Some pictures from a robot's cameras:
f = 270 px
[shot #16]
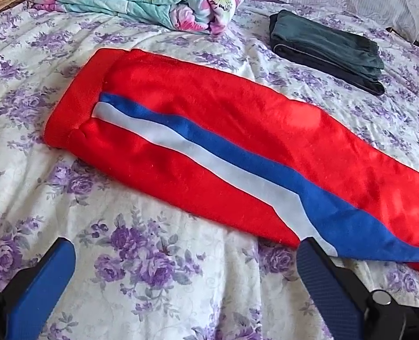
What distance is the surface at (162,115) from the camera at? about 21.3 cm
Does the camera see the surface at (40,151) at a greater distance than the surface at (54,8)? no
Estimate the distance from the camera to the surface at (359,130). about 35.0 cm
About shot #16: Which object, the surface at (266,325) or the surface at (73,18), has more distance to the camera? the surface at (73,18)
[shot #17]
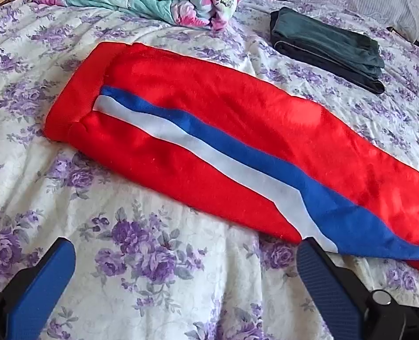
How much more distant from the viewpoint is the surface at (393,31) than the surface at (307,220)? about 43.7 cm
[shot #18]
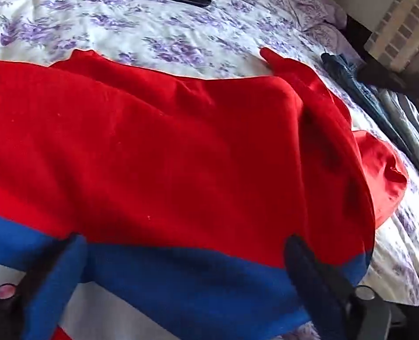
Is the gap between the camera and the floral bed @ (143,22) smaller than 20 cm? no
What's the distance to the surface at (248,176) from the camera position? about 16.3 cm
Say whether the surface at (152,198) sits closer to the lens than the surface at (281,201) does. yes
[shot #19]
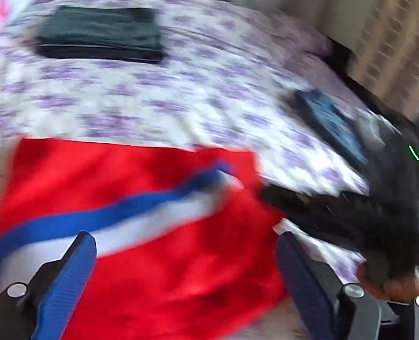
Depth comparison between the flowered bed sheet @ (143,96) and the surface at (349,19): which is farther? the surface at (349,19)
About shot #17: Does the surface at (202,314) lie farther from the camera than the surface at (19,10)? no
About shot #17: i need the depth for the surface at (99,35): about 33.3 cm
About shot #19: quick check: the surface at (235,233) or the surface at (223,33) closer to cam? the surface at (235,233)
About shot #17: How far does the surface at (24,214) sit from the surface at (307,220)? about 20.1 cm
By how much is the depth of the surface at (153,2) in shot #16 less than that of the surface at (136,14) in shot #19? 9.3 cm
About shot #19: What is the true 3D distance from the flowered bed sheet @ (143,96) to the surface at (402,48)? about 74.9 cm
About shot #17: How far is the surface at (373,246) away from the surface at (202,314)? about 15.5 cm
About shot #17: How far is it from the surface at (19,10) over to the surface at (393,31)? about 99.6 cm
